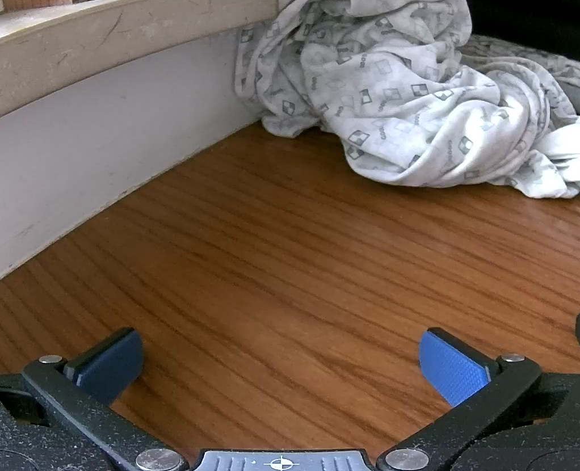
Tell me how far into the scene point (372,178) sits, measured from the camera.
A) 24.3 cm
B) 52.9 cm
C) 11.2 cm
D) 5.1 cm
A)
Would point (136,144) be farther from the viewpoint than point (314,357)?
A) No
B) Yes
B)
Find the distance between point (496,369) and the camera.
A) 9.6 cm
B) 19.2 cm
A)
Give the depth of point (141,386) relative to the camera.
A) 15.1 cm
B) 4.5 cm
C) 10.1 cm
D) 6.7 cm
A)
